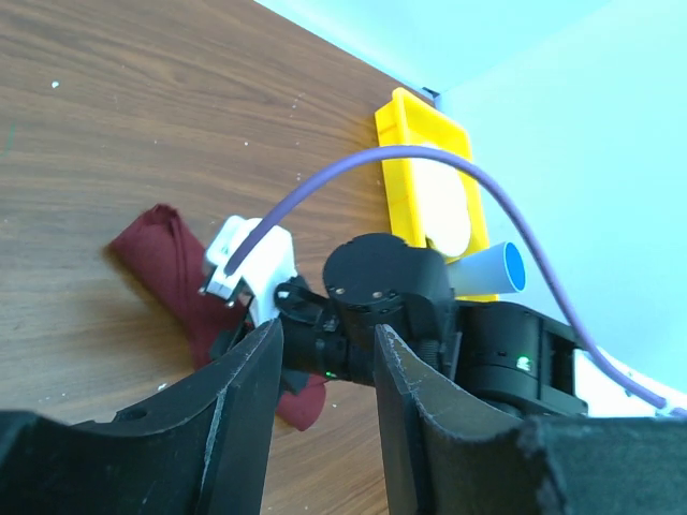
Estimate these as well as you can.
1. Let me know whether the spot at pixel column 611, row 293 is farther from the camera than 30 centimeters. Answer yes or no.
Yes
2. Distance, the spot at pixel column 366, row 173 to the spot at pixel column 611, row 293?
49.1 centimeters
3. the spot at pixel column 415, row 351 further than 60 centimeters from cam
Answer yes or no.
No
